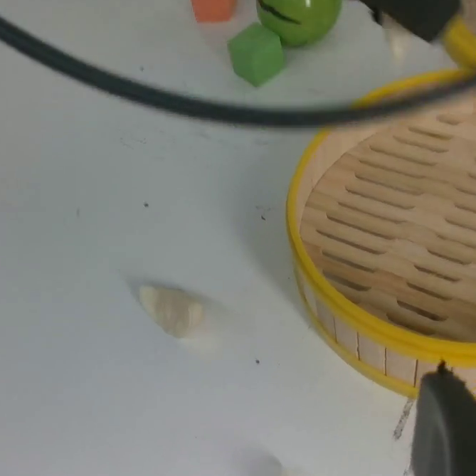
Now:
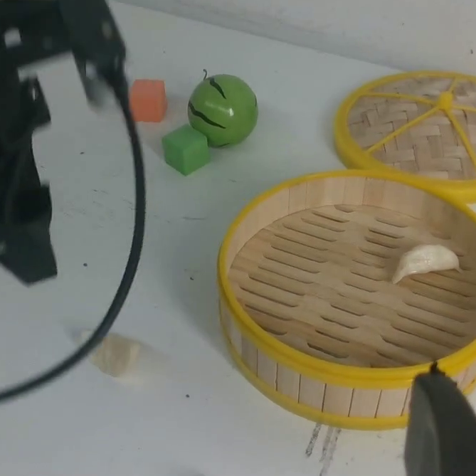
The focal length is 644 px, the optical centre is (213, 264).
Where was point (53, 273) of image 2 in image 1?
moved
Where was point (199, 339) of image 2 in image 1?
[271, 291]
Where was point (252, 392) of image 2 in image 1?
[331, 356]
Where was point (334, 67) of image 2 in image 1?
out of view
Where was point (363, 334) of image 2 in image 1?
[469, 288]
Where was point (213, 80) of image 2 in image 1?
out of view
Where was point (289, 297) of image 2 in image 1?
[375, 241]
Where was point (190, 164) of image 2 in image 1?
[261, 73]
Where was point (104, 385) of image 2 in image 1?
[166, 347]
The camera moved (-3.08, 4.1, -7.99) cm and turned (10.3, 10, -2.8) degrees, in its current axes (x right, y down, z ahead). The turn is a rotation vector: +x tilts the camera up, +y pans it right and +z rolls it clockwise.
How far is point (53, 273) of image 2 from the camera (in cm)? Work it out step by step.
In image 1: it moved, so can't triangulate
Depth ≈ 39.8 cm
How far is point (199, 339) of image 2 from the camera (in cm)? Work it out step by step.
In image 1: (271, 291)
Lens distortion: small
With the camera's turn undone = (271, 291) rotated by (-10.3, -10, 2.8) degrees = (154, 409)
Disparity in y = 409 − 339 = 70 px
Pixels from centre = 409 − 264 = 145 px
Depth = (focal length × move down − pixels from centre × move ahead) / disparity = (644 × 4.1 − 145 × (-7.99)) / 70 = (2640.4 − (-1158.55)) / 70 = 3798.95 / 70 = 54.3 cm
